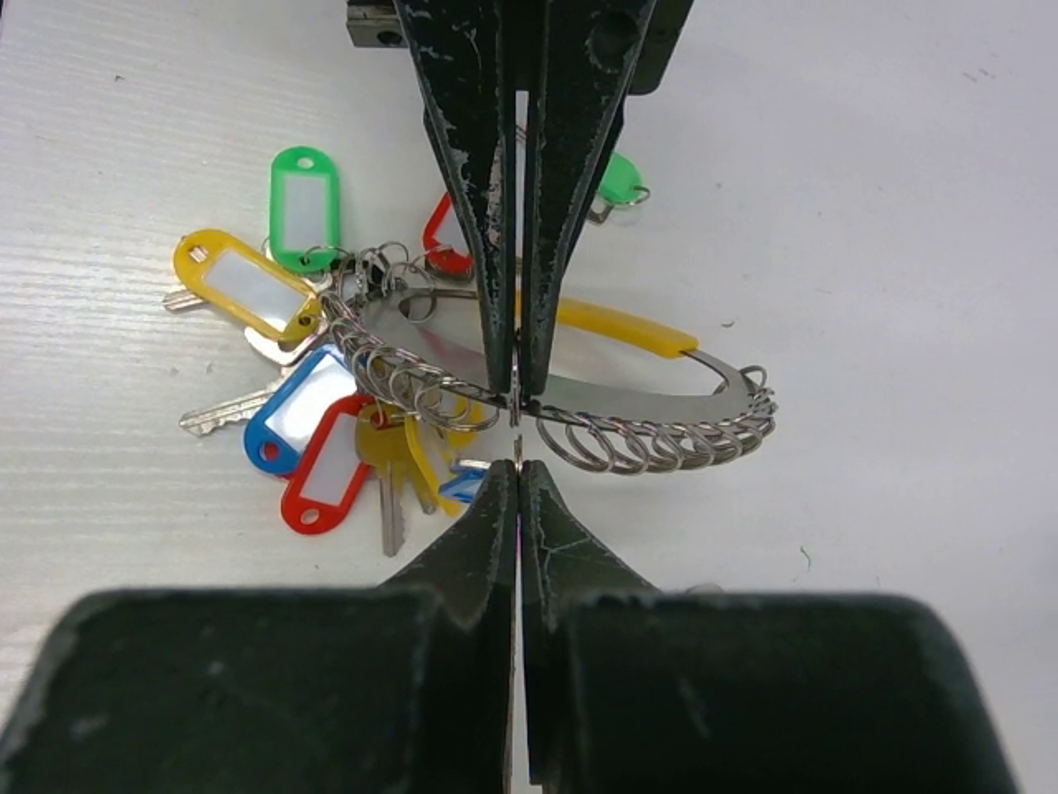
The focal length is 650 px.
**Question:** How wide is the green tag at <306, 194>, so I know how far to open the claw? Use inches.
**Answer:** Approximately 0.9 in

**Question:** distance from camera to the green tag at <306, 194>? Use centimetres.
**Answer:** Approximately 22.3 cm

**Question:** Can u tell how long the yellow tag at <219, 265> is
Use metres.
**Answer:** Approximately 0.049 m

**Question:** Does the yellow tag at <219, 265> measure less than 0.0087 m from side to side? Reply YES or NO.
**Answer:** NO

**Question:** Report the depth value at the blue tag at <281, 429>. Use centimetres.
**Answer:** Approximately 20.4 cm

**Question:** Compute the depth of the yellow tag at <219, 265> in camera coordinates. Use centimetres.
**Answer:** Approximately 20.9 cm

